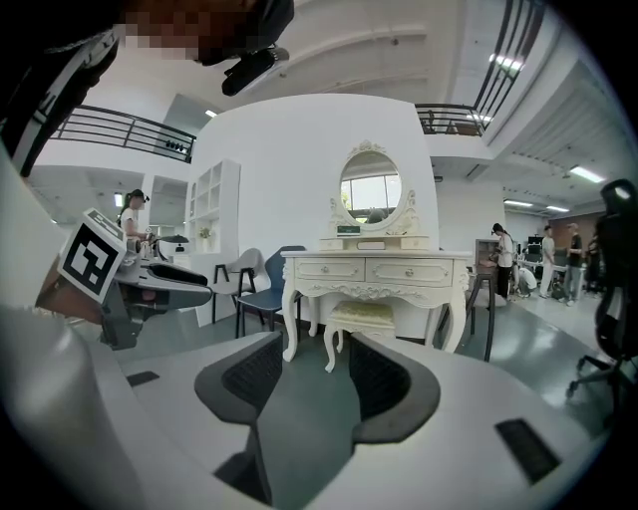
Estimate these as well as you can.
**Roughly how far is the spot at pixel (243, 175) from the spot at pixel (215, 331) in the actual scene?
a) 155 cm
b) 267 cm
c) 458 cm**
a) 155 cm

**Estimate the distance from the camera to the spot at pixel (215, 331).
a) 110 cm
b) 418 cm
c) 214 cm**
a) 110 cm

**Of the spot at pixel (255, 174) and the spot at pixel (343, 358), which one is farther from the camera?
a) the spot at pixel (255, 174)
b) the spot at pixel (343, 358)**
a) the spot at pixel (255, 174)

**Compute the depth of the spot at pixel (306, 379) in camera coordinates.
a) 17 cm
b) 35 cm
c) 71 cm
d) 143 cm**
c) 71 cm

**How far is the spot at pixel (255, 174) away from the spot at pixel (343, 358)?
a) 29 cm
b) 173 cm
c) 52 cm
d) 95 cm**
b) 173 cm

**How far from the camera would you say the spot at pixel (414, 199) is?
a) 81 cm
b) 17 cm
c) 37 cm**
a) 81 cm

